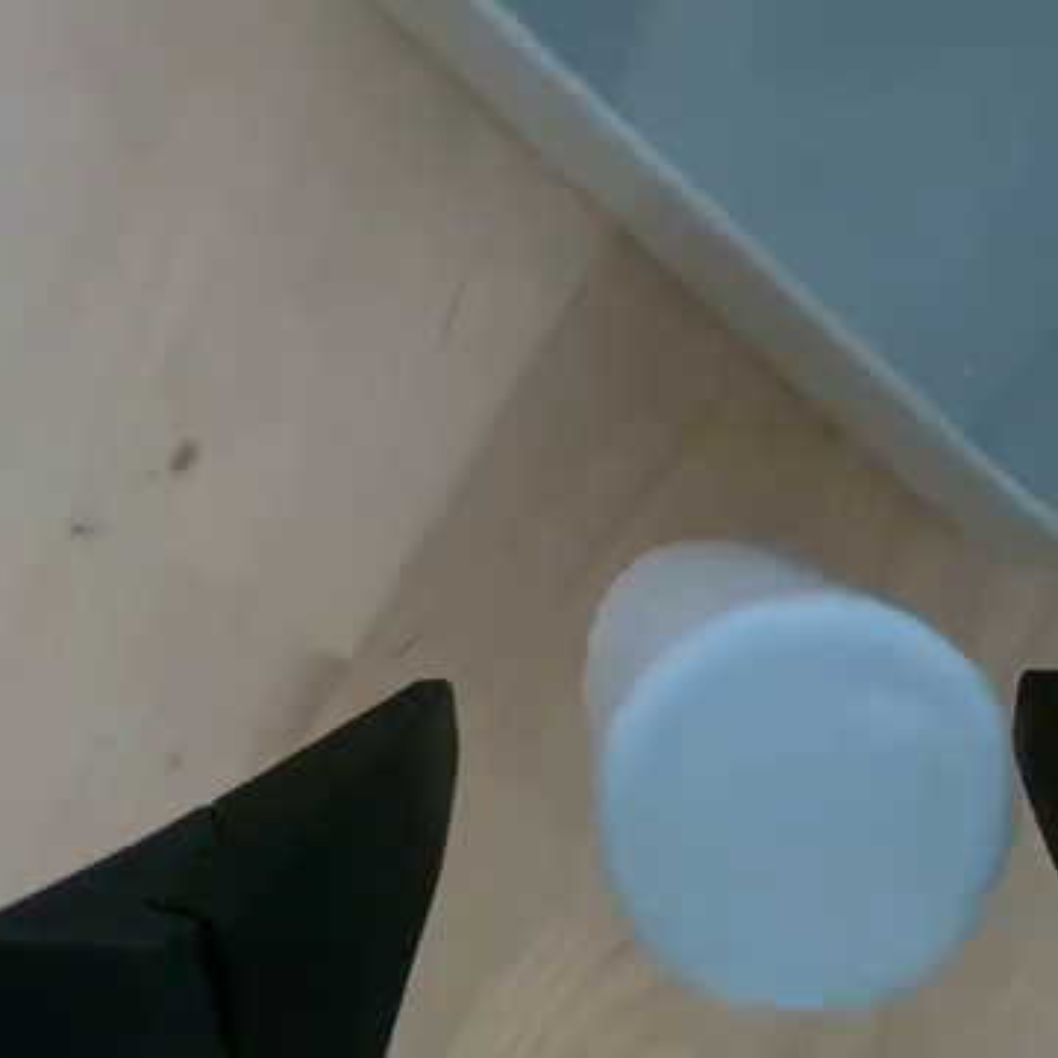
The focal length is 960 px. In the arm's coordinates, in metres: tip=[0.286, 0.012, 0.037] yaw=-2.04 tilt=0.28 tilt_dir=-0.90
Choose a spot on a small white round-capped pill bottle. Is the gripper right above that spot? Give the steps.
Small white round-capped pill bottle: at (797, 780)
Where the gripper would land: (730, 705)
Offset right in the picture ≈ -0.001 m
Offset up in the picture ≈ 0.002 m
Picture right, in the arm's axes = (cos(yaw), sin(yaw)) = (cos(-2.04), sin(-2.04)) = (-0.452, -0.892)
Picture up, in the arm's axes = (-sin(yaw), cos(yaw)) = (0.892, -0.452)
Move = offset right × picture right + offset up × picture up = -0.001 × (-0.452, -0.892) + 0.002 × (0.892, -0.452) = (0.002, 0.000) m
New position = tip + move = (0.286, 0.012) + (0.002, 0.000) = (0.288, 0.012) m
Length of the move = √(0.002² + 0.000²) = 0.002 m
Lined up (within 0.02 m)? 0.002 < 0.02, so yes
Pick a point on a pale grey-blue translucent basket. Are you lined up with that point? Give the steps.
Pale grey-blue translucent basket: at (874, 351)
Where the gripper would land: (730, 705)
Offset right in the picture ≈ 0.030 m
Offset up in the picture ≈ 0.044 m
Picture right, in the arm's axes = (cos(yaw), sin(yaw)) = (cos(-2.04), sin(-2.04)) = (-0.452, -0.892)
Picture up, in the arm's axes = (-sin(yaw), cos(yaw)) = (0.892, -0.452)
Move = offset right × picture right + offset up × picture up = 0.030 × (-0.452, -0.892) + 0.044 × (0.892, -0.452) = (0.026, -0.047) m
New position = tip + move = (0.286, 0.012) + (0.026, -0.047) = (0.312, -0.035) m
Length of the move = √(0.026² + (-0.047)²) = 0.054 m
Lined up (within 0.02 m)? 0.054 ≥ 0.02, so no
